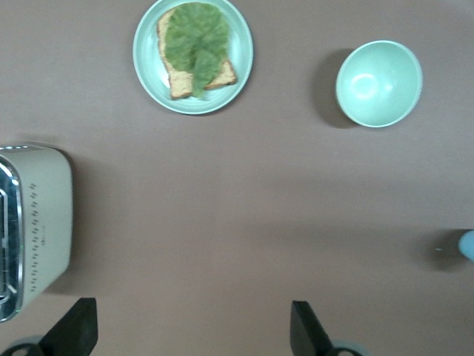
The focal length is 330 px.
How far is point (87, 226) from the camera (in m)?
0.63
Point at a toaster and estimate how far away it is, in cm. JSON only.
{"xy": [7, 194], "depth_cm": 43.6}
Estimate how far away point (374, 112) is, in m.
0.57
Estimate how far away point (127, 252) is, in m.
0.64
